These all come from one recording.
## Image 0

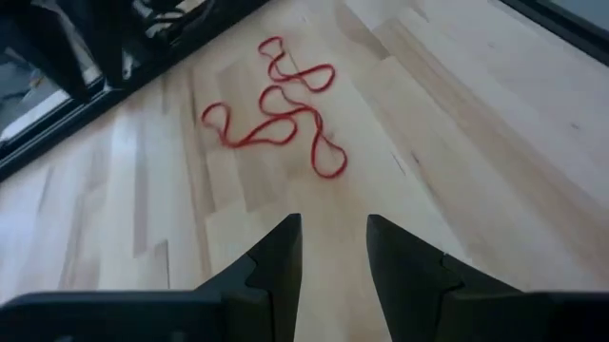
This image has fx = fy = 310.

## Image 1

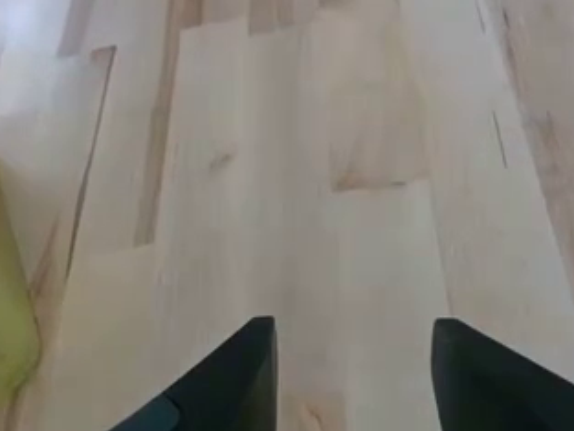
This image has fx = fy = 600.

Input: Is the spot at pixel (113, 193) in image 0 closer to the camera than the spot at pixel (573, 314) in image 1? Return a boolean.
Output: false
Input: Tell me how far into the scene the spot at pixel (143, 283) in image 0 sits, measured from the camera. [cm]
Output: about 27.7 centimeters
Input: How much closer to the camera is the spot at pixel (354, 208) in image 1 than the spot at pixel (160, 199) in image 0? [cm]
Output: 5.3 centimeters
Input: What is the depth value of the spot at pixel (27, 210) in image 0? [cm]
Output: about 42.8 centimeters
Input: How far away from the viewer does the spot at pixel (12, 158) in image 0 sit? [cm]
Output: about 49.2 centimeters
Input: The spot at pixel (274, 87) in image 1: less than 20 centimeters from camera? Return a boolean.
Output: false
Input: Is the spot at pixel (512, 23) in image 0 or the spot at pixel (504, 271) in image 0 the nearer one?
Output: the spot at pixel (504, 271) in image 0
